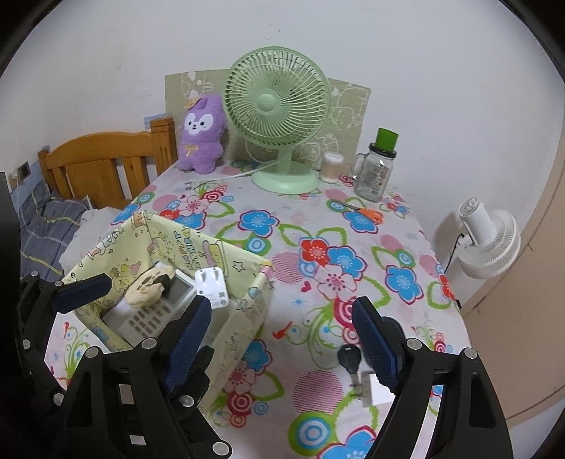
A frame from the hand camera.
How wide does the swab tub measure?
a) 6 cm
b) 10 cm
a) 6 cm
Compute the depth of the wooden headboard in camera coordinates.
a) 88 cm
b) 129 cm
c) 59 cm
d) 191 cm
c) 59 cm
From this vantage point, how far off is the black-headed key?
a) 23 cm
b) 38 cm
a) 23 cm
